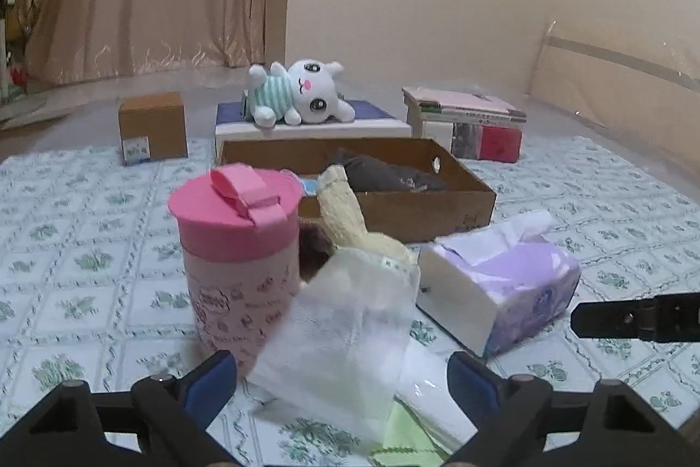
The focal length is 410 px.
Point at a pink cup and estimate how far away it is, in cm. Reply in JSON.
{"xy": [237, 214], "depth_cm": 23.5}
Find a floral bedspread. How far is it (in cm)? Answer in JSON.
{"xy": [55, 275], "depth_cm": 36.5}
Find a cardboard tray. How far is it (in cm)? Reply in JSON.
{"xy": [408, 217], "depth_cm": 45.5}
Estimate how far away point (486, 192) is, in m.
0.484
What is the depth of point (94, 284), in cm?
36.3
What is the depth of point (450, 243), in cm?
34.2
